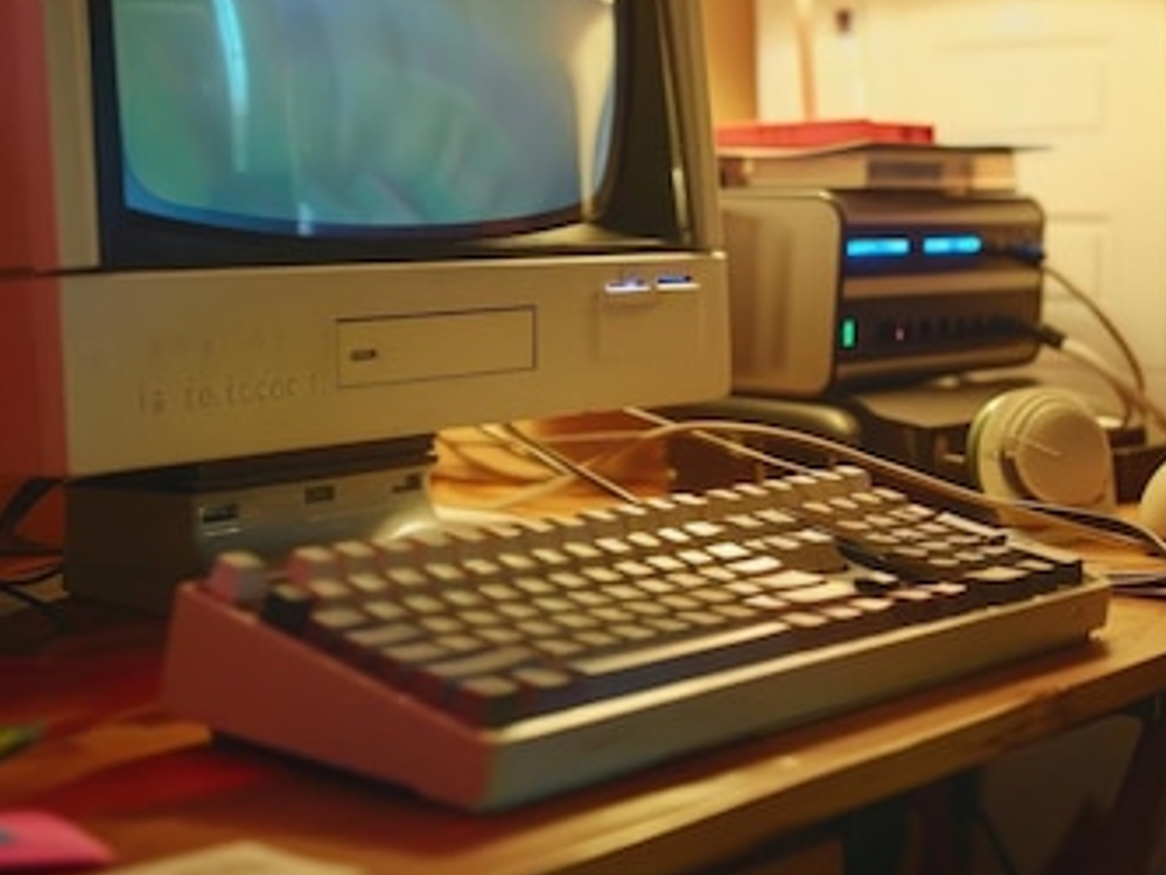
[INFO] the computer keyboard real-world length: 0.35 m
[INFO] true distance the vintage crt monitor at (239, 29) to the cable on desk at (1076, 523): 0.47 m
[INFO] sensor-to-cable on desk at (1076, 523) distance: 1.60 m
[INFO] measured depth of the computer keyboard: 1.27 m
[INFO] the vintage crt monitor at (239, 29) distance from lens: 1.46 m
